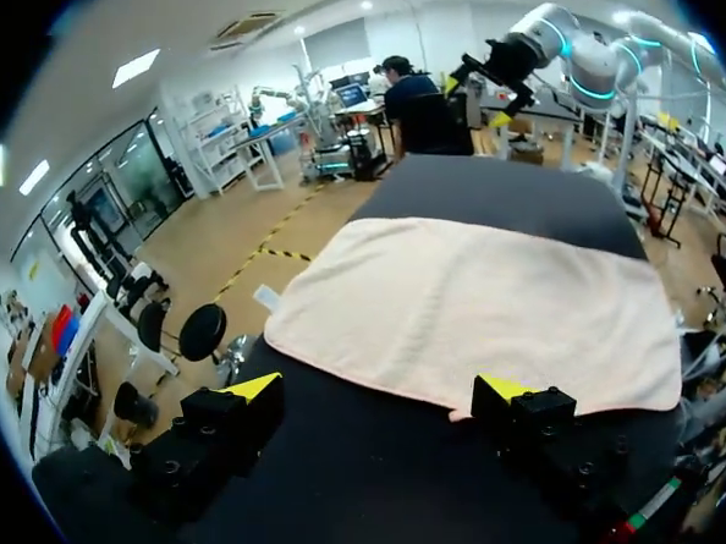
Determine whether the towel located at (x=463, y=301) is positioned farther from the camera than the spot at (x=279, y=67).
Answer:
No
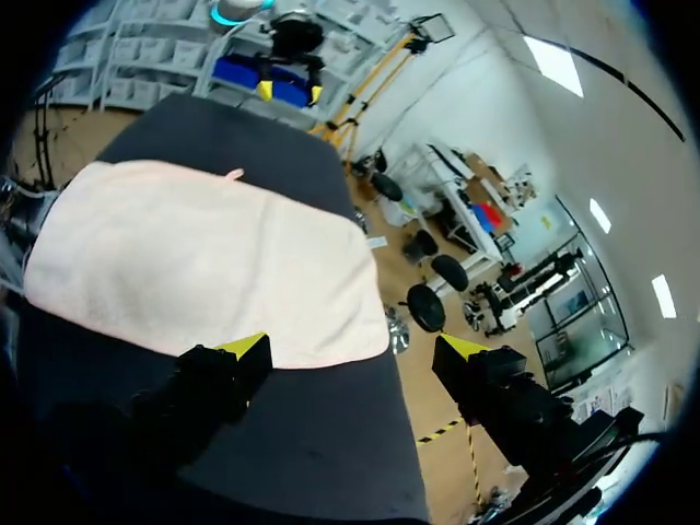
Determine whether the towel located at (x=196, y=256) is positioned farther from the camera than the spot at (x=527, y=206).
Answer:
No
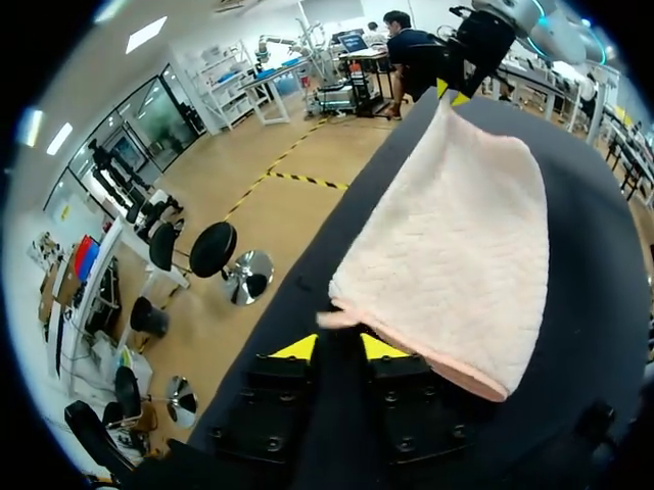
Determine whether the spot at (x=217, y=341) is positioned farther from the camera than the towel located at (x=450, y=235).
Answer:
Yes
